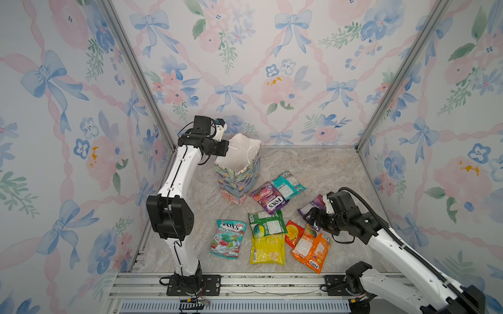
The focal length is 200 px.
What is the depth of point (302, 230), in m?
0.883
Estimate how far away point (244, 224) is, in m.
0.893
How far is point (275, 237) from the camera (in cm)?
85.0
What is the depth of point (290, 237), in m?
0.864
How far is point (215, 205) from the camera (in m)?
0.976
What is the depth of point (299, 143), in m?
1.262
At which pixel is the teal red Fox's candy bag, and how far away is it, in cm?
(229, 236), 84.5 cm
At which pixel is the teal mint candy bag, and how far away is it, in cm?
(287, 184), 102.5 cm
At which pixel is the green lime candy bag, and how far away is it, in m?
(263, 223), 0.878 m
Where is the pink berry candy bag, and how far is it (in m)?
(267, 196), 0.976 m
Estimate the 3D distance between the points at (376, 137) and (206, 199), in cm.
100.4
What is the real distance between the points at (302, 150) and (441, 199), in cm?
67.1
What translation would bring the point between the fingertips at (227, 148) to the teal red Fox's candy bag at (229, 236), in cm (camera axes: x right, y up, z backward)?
1.1, -38.4, 3.4
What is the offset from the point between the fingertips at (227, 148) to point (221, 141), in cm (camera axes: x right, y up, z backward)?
-1.0, 1.8, 10.3
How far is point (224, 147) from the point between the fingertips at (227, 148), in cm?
11.0
